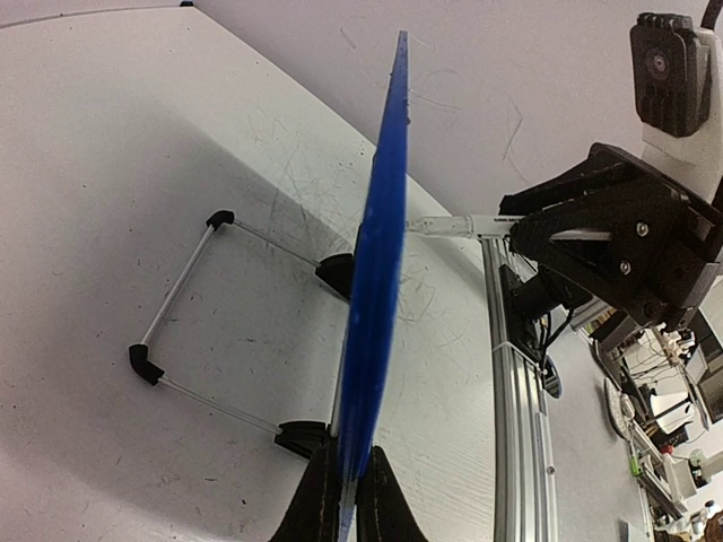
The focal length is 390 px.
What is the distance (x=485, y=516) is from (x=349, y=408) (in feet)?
1.092

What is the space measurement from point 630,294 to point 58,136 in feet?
1.336

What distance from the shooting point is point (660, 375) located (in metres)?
1.800

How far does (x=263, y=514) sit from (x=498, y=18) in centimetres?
69.6

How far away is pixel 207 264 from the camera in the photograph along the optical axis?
27.4 centimetres

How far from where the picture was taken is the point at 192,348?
227mm

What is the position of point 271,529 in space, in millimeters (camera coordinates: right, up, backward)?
(-46, -154, -184)

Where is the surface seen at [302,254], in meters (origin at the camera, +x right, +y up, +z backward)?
(-0.046, 0.009, -0.352)

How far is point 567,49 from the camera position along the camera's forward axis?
0.499m

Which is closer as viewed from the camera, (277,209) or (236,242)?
(236,242)

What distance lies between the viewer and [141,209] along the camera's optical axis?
26.1 centimetres

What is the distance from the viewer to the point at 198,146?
0.348m

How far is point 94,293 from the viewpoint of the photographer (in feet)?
0.659

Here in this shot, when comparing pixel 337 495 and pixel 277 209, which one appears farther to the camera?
pixel 277 209

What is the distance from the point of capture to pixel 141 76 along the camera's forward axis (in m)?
0.354

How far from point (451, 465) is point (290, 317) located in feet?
0.642

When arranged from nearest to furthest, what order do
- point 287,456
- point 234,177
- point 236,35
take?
1. point 287,456
2. point 234,177
3. point 236,35

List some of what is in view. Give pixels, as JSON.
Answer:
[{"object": "wire stand", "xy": [176, 290]}]
